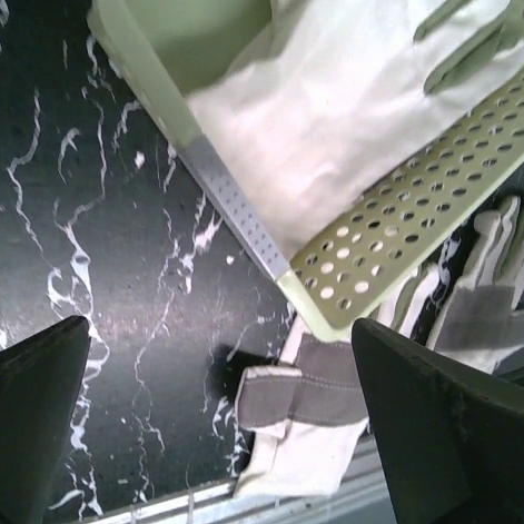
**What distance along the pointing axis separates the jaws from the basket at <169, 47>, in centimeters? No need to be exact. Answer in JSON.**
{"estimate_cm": 16}

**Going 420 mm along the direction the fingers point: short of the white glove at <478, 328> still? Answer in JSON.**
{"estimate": false}

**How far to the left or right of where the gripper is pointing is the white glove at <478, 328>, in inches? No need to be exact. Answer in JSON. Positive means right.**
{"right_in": 11}

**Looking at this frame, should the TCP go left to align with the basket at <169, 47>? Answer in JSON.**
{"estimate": true}

